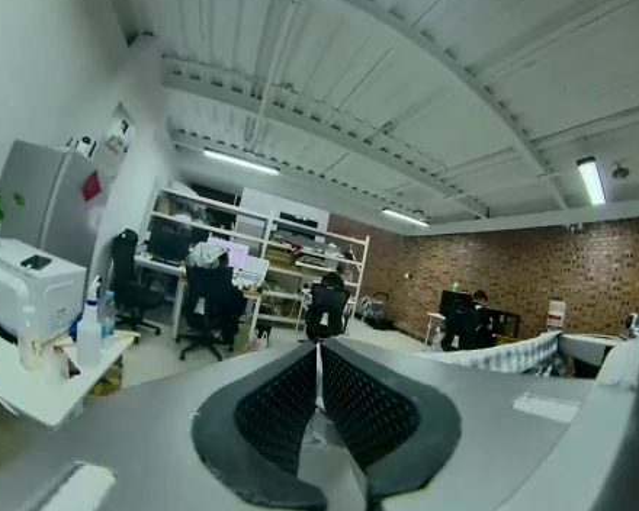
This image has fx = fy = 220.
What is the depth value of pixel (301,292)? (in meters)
3.8 metres
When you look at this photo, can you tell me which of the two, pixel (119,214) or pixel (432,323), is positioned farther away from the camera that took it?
pixel (432,323)
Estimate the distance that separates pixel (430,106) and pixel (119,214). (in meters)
3.3 metres
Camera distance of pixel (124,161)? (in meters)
1.5 metres
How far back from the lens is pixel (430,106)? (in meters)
1.6 metres
